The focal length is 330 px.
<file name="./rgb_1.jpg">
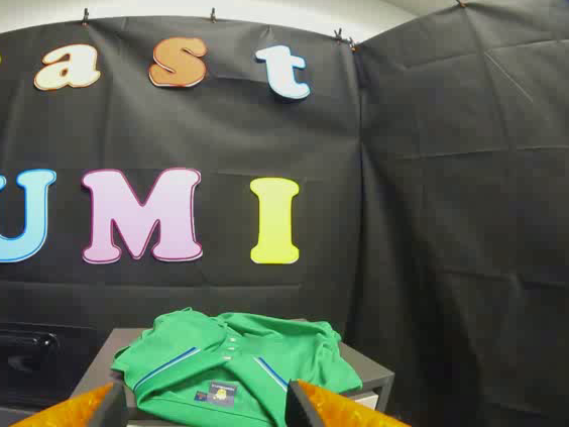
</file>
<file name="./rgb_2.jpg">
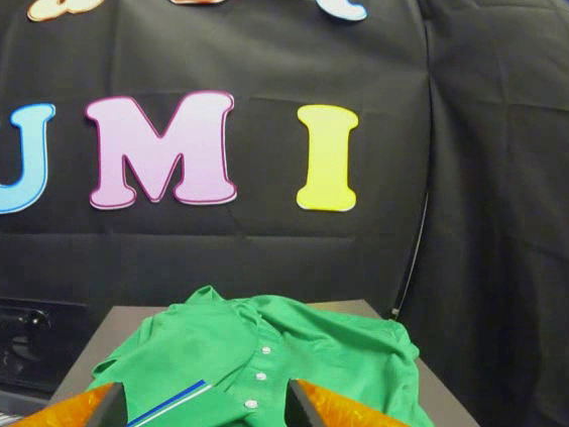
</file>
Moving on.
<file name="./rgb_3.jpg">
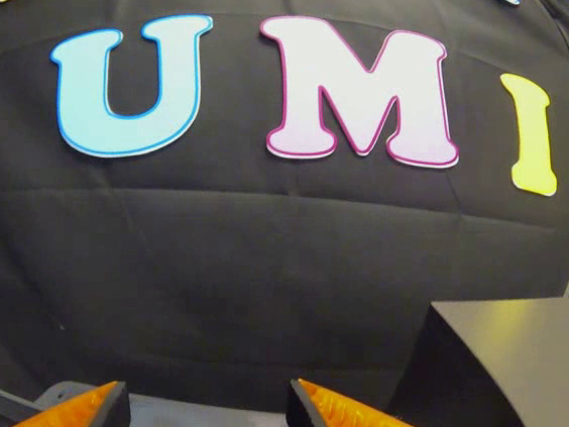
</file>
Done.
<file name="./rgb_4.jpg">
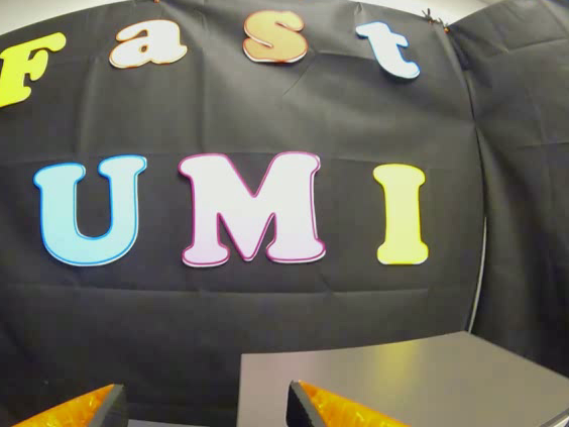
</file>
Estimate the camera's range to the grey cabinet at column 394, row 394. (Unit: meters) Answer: Depth: 0.295 meters.
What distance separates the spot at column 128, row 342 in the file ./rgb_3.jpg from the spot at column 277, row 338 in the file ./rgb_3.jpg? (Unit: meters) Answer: roughly 0.310 meters
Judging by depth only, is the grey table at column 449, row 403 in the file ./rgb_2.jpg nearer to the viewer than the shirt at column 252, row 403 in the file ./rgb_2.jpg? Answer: no
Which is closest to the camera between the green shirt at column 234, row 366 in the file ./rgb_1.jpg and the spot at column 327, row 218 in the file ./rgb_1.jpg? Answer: Going with the green shirt at column 234, row 366 in the file ./rgb_1.jpg.
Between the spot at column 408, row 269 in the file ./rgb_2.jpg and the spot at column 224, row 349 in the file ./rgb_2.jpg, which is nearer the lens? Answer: The spot at column 224, row 349 in the file ./rgb_2.jpg is nearer the lens.
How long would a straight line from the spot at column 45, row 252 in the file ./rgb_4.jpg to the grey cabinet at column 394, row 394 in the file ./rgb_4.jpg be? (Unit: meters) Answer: About 0.863 meters.
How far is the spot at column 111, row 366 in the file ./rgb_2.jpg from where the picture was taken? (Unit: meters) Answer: 0.232 meters, roughly.
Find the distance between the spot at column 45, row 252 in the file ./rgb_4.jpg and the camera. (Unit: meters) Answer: It's roughly 0.700 meters from the lens.
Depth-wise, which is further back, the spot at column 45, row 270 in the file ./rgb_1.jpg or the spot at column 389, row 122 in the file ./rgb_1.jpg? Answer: The more distant is the spot at column 389, row 122 in the file ./rgb_1.jpg.
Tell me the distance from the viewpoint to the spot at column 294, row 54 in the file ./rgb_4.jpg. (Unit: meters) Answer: That's 0.912 meters.
